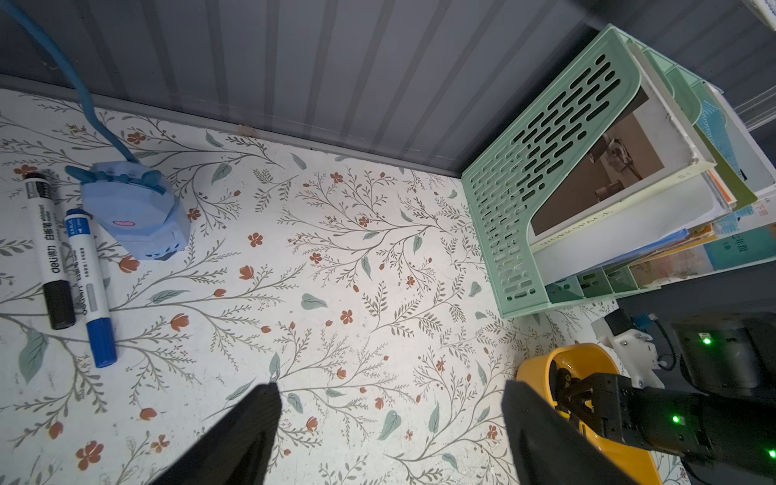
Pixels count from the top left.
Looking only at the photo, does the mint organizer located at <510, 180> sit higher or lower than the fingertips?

higher

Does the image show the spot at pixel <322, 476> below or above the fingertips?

below

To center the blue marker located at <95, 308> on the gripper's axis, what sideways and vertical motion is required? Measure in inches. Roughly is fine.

10 in left / 3 in down

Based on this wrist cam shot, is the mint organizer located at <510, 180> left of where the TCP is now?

nope

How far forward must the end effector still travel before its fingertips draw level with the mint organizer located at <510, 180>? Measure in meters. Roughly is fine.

0.35 m

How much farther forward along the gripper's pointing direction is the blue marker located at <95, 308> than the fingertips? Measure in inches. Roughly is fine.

5 in

